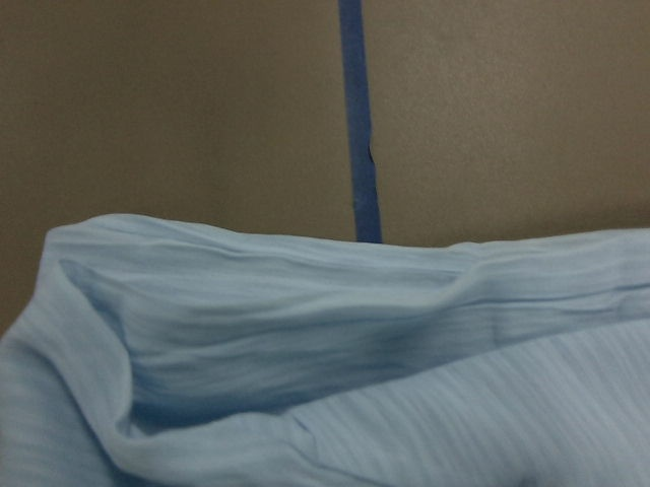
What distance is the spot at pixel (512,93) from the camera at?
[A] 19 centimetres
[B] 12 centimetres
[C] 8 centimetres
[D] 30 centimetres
[A] 19 centimetres
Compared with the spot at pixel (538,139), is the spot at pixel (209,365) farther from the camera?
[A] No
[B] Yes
[A] No
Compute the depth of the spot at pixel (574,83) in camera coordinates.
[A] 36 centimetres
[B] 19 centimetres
[B] 19 centimetres
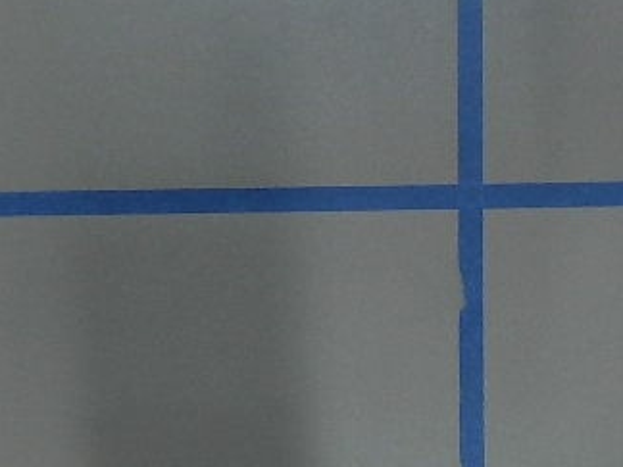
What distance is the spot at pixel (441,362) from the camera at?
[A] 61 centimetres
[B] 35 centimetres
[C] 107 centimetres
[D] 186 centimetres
[B] 35 centimetres
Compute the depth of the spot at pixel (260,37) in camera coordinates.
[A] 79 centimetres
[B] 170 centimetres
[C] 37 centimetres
[C] 37 centimetres
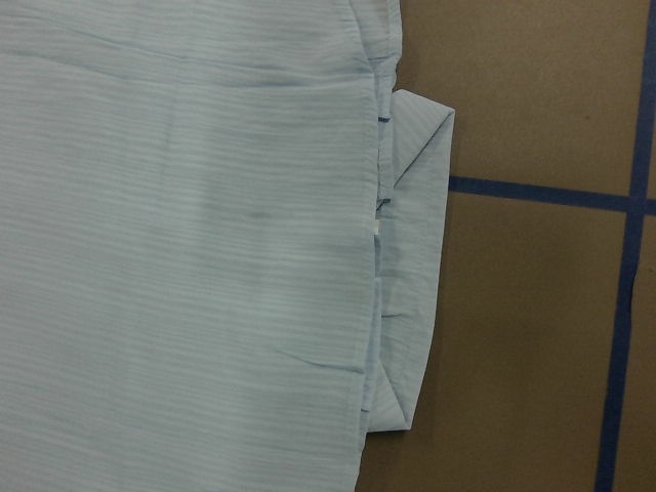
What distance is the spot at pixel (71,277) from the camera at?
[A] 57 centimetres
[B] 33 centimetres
[B] 33 centimetres
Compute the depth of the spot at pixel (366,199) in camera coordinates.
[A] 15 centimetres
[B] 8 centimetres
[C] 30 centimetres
[C] 30 centimetres
